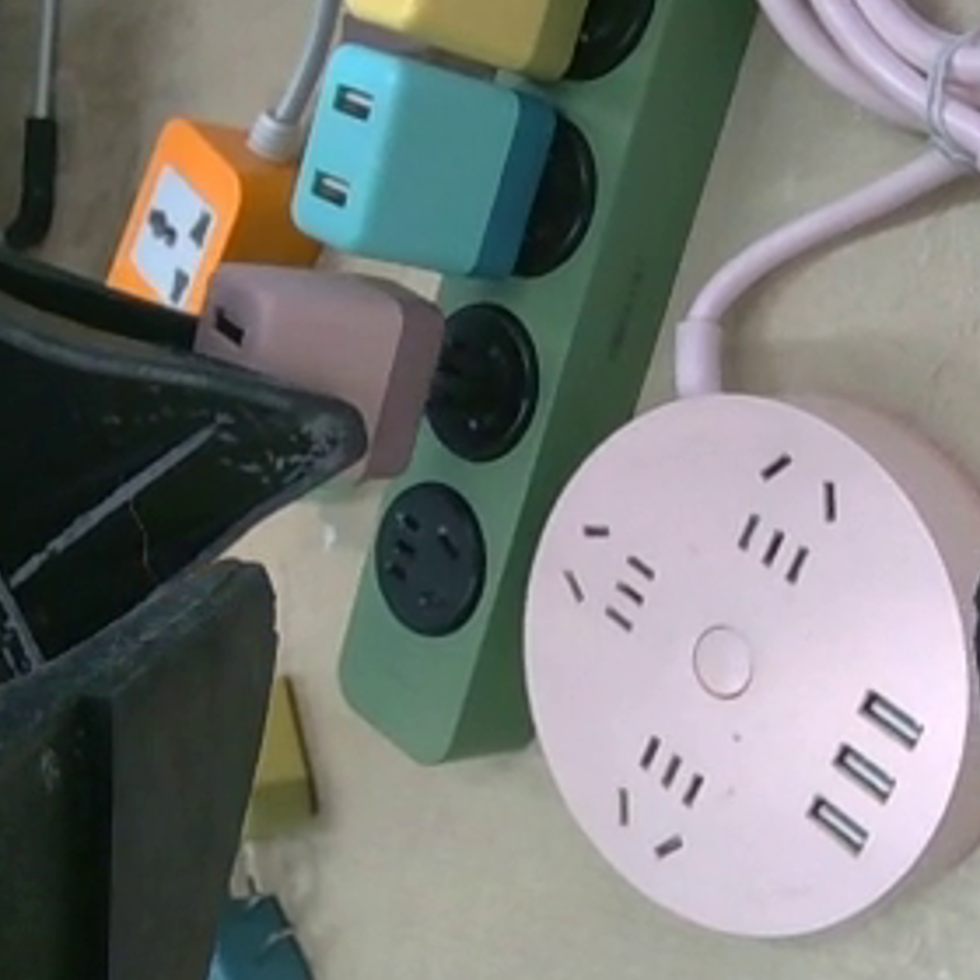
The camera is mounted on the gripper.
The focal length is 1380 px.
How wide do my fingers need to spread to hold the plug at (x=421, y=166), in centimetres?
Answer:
Approximately 4.9 cm
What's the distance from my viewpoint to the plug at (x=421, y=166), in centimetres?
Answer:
Approximately 27.7 cm
